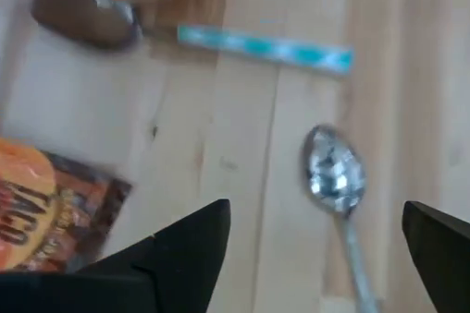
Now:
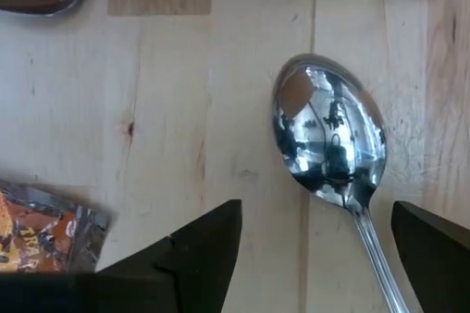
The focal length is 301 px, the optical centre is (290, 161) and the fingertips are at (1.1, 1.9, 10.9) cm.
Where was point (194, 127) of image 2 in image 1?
[198, 135]
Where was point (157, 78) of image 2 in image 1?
[176, 101]
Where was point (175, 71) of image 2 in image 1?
[189, 99]
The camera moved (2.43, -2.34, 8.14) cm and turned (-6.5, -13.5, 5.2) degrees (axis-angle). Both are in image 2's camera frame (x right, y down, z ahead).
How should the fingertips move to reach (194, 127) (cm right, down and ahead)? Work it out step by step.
In image 1: (198, 135)
Lens distortion: small
Without the rotation = (198, 135) rotated by (6.5, 13.5, -5.2) degrees = (267, 107)
Disparity in x = 267 - 194 = 73 px
Pixels from centre = 267 - 290 = -23 px
Depth = (focal length × move right - pixels from centre × move ahead) / disparity = (301 × 2.43 - (-23) × 8.14) / 73 = (731.43 - (-187.22)) / 73 = 918.65 / 73 = 12.6 cm
Right of the camera = (x - centre x) × depth / focal length = (194 - 290) × 12.6 / 301 = -4.0 cm
Down from the camera = (y - centre y) × depth / focal length = (127 - 161) × 12.6 / 301 = -1.4 cm
From the fingertips = (right, down, depth) - fingertips = (-4.0, -1.4, 12.6) - (1.1, 1.9, 10.9) = (-5.1, -3.3, 1.7) cm
Is that point where the fingertips would close? no
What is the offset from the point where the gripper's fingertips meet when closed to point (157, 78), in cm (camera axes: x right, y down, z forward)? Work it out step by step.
In image 1: (176, 101)
Lens distortion: small
Without the rotation = (176, 101) rotated by (6.5, 13.5, -5.2) degrees = (244, 76)
Disparity in x = 244 - 157 = 87 px
Pixels from centre = 244 - 290 = -46 px
Depth = (focal length × move right - pixels from centre × move ahead) / disparity = (301 × 2.43 - (-46) × 8.14) / 87 = (731.43 - (-374.44)) / 87 = 1105.87 / 87 = 12.7 cm
Right of the camera = (x - centre x) × depth / focal length = (157 - 290) × 12.7 / 301 = -5.6 cm
Down from the camera = (y - centre y) × depth / focal length = (78 - 161) × 12.7 / 301 = -3.5 cm
From the fingertips = (right, down, depth) - fingertips = (-5.6, -3.5, 12.7) - (1.1, 1.9, 10.9) = (-6.7, -5.4, 1.8) cm
Is that point where the fingertips would close? no
